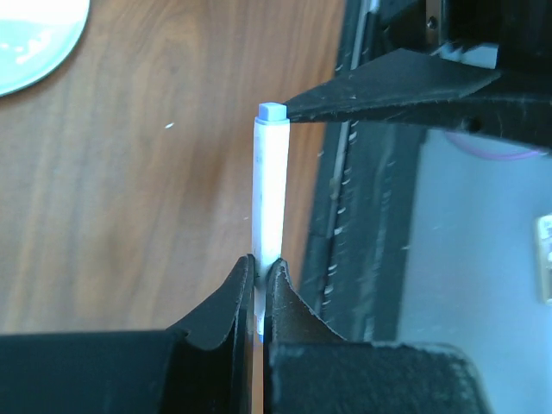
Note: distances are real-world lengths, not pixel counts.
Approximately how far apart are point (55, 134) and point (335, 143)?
0.892 feet

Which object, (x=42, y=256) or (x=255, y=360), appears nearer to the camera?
(x=255, y=360)

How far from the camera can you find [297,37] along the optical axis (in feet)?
1.229

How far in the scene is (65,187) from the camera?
0.857ft

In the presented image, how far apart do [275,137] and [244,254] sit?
222 millimetres

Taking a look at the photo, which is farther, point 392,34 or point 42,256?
point 392,34

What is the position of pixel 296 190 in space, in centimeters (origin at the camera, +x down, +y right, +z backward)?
(-2.1, 1.6, -36.0)

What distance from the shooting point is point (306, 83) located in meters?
0.376

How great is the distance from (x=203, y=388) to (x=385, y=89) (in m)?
0.136

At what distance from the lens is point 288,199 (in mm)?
355

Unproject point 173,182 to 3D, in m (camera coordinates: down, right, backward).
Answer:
(-0.025, -0.096, -0.301)

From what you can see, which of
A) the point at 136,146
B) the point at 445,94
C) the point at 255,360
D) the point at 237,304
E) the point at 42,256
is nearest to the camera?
the point at 255,360

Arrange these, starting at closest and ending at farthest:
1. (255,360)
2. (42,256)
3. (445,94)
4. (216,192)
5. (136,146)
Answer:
(255,360), (445,94), (42,256), (136,146), (216,192)

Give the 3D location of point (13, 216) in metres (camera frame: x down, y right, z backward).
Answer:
(0.005, -0.198, -0.245)

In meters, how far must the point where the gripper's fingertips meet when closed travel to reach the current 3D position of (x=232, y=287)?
0.045

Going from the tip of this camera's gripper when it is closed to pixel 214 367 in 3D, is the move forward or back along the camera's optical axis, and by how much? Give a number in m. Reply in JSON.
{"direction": "back", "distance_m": 0.103}

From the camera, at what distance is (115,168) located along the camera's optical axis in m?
0.279

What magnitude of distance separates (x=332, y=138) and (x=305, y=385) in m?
0.376

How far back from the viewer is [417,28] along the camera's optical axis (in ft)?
1.253

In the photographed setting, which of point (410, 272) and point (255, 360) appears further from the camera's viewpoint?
point (410, 272)

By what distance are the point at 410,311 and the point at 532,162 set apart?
0.382 meters

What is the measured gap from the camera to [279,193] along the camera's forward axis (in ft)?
0.426

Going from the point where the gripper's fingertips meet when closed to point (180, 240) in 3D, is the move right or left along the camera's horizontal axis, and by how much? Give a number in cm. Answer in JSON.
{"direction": "left", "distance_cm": 8.2}

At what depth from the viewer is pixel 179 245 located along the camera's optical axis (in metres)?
0.300

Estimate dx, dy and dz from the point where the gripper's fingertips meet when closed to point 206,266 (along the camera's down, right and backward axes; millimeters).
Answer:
(28, -61, -162)

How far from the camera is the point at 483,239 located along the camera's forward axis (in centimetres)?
50.1

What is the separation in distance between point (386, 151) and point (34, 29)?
0.366m
